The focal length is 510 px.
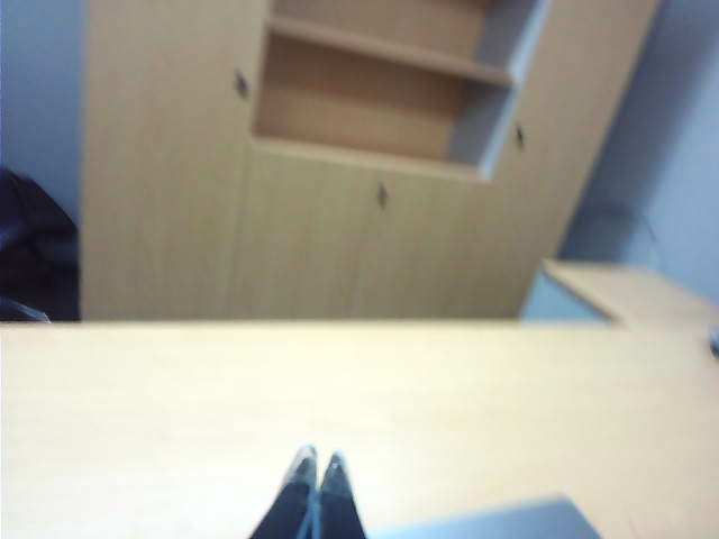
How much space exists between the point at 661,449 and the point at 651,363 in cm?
26.1

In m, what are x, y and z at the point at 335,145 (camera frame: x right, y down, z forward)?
(-0.156, -0.579, 2.351)

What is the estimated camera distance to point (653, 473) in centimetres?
62.2

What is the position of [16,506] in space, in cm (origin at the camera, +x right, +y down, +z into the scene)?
(-28.9, 19.3, 41.5)

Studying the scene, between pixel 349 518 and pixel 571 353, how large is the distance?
869mm

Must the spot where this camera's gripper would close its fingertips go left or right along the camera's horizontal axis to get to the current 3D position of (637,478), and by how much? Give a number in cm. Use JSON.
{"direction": "right", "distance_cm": 32.7}

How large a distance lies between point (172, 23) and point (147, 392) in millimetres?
1359

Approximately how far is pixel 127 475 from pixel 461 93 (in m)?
2.325

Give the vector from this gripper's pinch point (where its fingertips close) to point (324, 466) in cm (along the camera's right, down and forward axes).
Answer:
(-3.7, 16.3, 43.0)

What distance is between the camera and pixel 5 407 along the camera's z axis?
511 mm

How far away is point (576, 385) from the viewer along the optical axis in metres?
0.773

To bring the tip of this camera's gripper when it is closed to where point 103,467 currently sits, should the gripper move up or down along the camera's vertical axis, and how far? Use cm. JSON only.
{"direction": "down", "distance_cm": 14.3}

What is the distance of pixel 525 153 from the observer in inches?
86.00

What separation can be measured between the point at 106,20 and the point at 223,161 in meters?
0.518

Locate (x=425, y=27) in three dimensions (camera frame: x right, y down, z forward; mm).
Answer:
(246, -1069, 2248)

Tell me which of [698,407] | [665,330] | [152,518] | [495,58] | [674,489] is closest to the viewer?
[152,518]

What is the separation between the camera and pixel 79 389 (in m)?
0.556

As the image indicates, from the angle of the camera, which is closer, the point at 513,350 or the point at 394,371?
the point at 394,371

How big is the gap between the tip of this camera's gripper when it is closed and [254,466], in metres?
0.452

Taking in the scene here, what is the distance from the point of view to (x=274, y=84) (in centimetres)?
214.2

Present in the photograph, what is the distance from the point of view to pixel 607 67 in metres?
2.129

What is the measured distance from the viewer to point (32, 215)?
1.713 m

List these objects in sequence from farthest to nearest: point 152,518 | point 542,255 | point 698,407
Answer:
1. point 542,255
2. point 698,407
3. point 152,518

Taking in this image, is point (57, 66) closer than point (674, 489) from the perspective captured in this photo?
No

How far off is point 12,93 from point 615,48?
7.746 ft

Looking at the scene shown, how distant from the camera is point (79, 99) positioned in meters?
1.992

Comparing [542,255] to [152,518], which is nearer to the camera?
[152,518]
